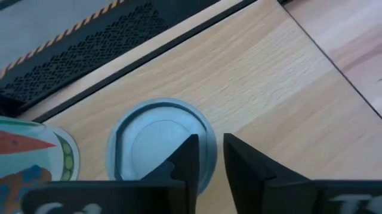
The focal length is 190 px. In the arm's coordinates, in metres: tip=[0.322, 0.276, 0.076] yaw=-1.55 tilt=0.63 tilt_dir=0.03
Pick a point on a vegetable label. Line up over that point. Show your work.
Vegetable label: at (29, 158)
Where the gripper would land: (209, 145)
Error right in the image ≈ -0.096 m
Error up in the image ≈ -0.009 m
Image right, in the arm's axes = (cos(yaw), sin(yaw)) = (cos(-1.55), sin(-1.55)) = (0.021, -1.000)
Image up, in the arm's axes = (-sin(yaw), cos(yaw)) = (1.000, 0.021)
Move = error right × image right + error up × image up = -0.096 × (0.021, -1.000) + (-0.009) × (1.000, 0.021) = (-0.011, 0.096) m
Target = tip + move = (0.322, 0.276) + (-0.011, 0.096) = (0.311, 0.372) m
Length of the move = √((-0.011)² + 0.096²) = 0.097 m
Lined up already (within 0.02 m)? 0.097 ≥ 0.02, so no
